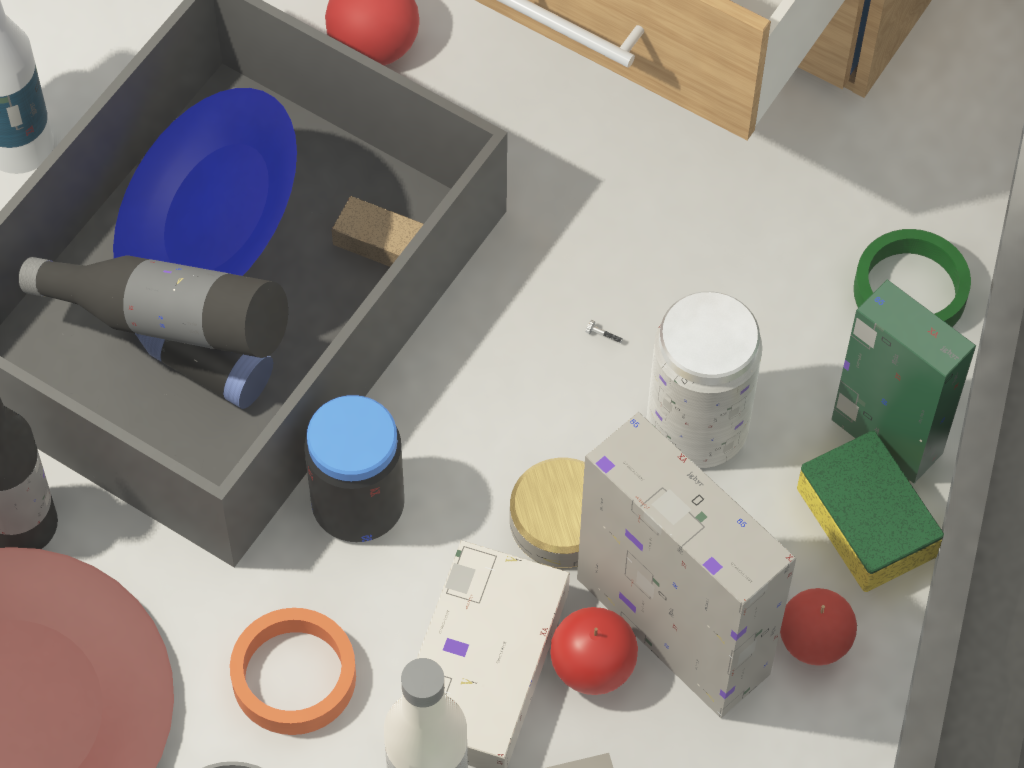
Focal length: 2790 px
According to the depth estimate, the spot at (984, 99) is 8 ft from the camera.
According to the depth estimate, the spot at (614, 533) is 7 ft from the camera.
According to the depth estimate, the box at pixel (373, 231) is 8 ft from the camera.
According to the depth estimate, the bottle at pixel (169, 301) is 7 ft from the camera.
